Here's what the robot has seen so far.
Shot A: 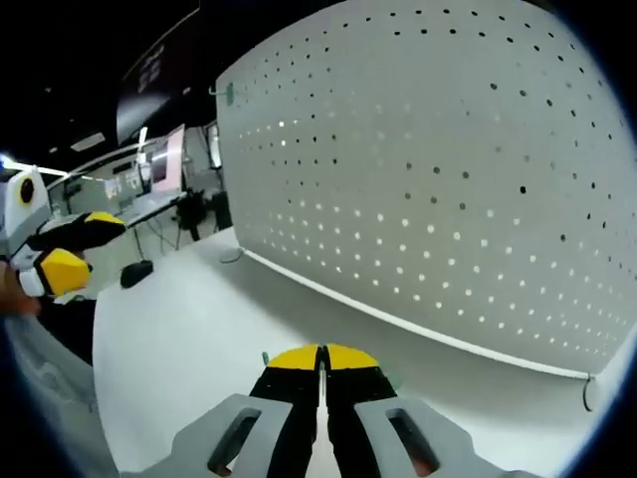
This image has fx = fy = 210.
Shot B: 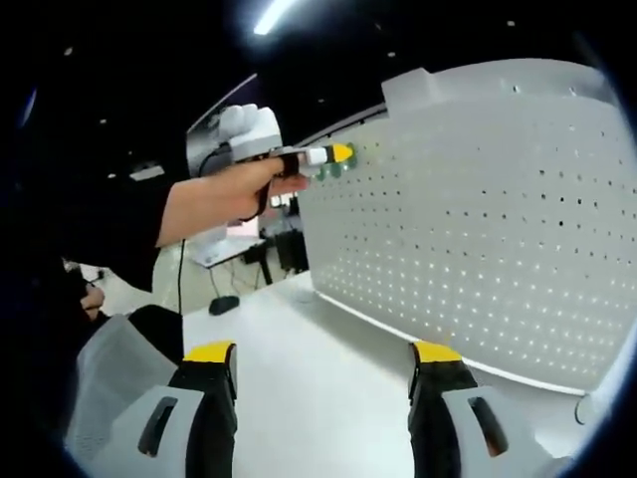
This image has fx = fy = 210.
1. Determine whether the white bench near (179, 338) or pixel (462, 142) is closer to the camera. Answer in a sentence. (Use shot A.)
Pixel (462, 142) is nearer.
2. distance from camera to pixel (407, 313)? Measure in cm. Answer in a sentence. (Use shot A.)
It's about 21.9 centimeters away.
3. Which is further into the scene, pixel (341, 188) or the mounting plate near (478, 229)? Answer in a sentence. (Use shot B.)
It would be pixel (341, 188).
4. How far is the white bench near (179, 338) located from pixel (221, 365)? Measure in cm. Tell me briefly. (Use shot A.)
Around 8.2 centimeters, point to point.
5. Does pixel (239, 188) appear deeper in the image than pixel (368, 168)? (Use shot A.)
yes
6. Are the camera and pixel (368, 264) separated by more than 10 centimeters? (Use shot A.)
yes
